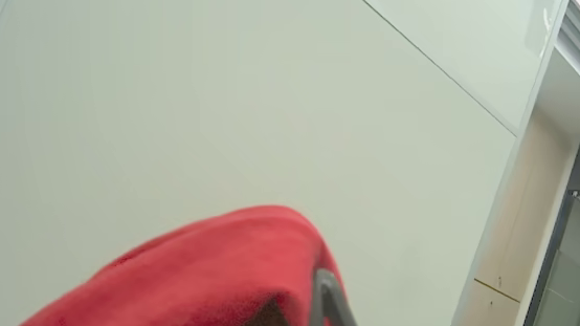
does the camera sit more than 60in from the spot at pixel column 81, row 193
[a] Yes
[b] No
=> [b] No
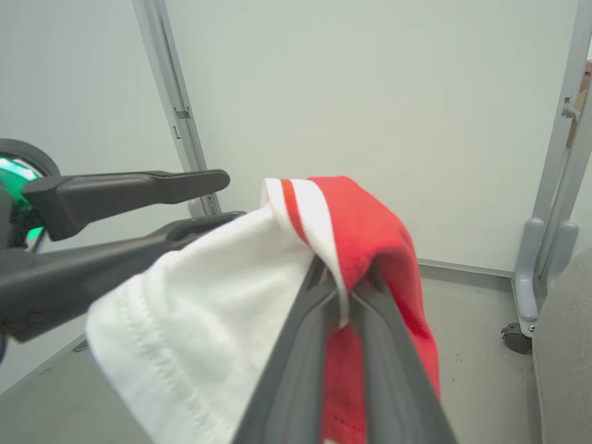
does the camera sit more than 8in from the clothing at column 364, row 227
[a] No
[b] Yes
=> [a] No
